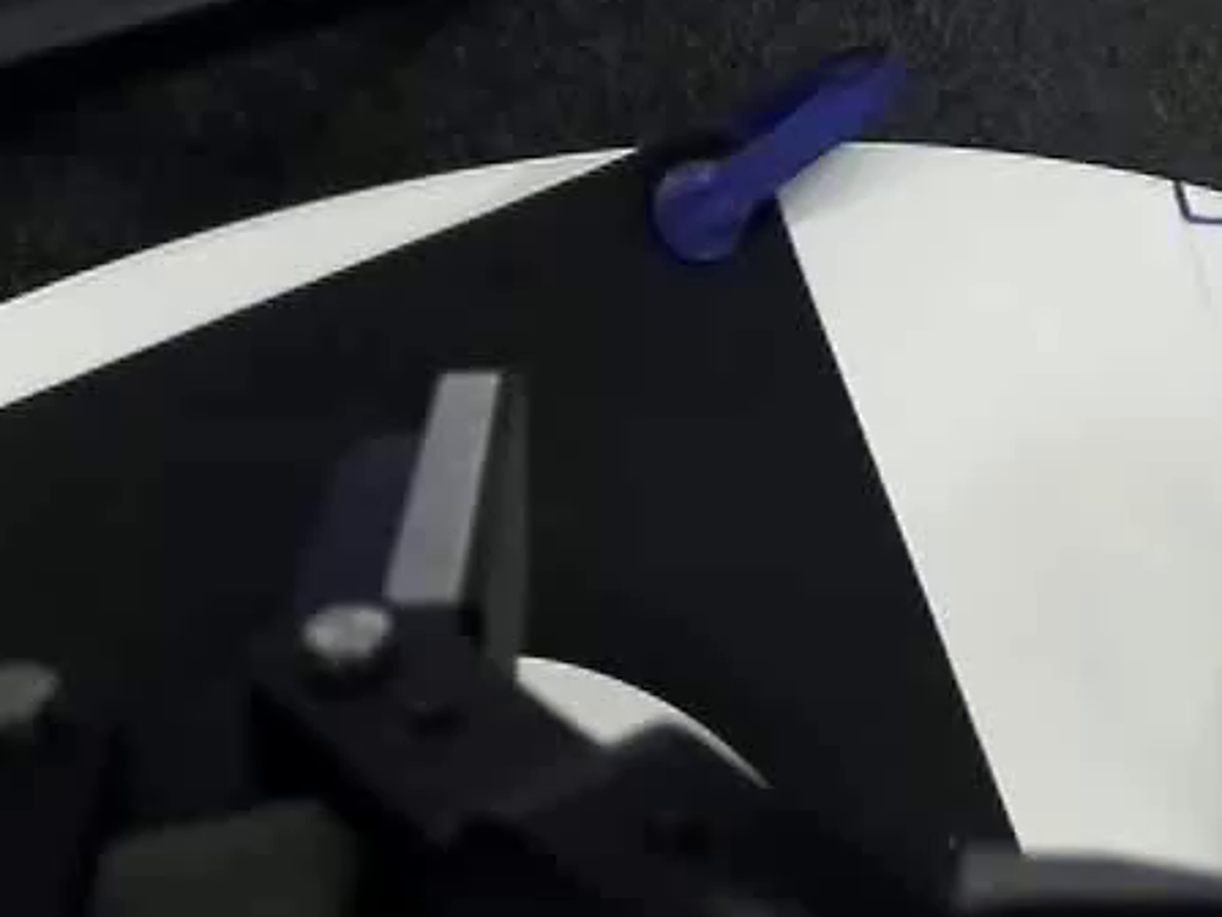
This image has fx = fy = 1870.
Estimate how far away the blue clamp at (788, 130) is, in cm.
55.1
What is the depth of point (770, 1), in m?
1.33
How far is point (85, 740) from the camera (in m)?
0.11
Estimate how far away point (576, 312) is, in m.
0.54
